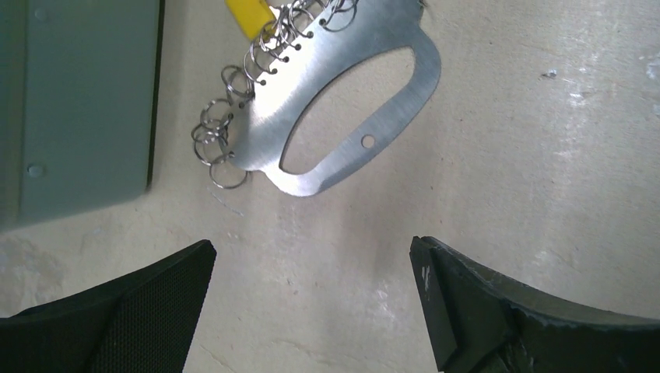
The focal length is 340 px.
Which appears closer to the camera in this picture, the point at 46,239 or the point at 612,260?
the point at 612,260

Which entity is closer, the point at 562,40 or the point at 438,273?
the point at 438,273

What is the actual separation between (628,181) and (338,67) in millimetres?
163

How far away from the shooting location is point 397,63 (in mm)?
190

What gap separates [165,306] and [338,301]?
4.99 inches

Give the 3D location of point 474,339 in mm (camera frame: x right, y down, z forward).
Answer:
(37, 39, 87)

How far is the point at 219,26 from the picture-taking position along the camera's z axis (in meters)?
0.218

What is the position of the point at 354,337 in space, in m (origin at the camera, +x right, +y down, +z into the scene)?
(0.012, 0.092, 0.207)

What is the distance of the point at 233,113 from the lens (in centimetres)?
21.9

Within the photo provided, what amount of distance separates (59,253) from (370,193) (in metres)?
0.258

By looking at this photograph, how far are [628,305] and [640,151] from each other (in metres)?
0.078

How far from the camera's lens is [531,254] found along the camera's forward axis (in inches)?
7.02

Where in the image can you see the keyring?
(311,70)

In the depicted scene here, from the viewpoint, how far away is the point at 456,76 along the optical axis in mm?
183

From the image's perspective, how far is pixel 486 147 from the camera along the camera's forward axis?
0.594 feet

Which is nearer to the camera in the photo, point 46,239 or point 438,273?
point 438,273

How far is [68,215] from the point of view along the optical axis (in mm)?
184

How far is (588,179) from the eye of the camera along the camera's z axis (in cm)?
16.9
